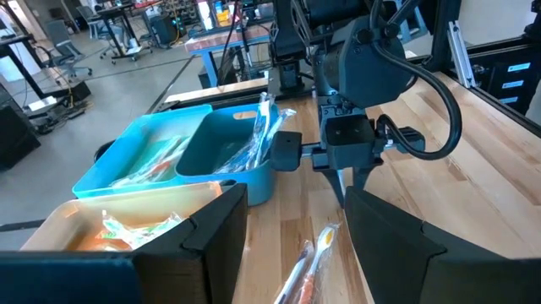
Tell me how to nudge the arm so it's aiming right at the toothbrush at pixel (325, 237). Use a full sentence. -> To aim the arm at the toothbrush at pixel (325, 237), jog it 5.5 cm right and 15.5 cm down.
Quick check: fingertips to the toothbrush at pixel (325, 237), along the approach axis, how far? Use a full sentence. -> The axial distance from the jaws to the toothbrush at pixel (325, 237) is 18.4 cm.
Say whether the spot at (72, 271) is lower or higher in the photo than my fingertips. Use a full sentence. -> In the photo, the spot at (72, 271) appears lower than the fingertips.
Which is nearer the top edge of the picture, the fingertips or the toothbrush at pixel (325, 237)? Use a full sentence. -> The fingertips are nearer the top of the picture than the toothbrush at pixel (325, 237).
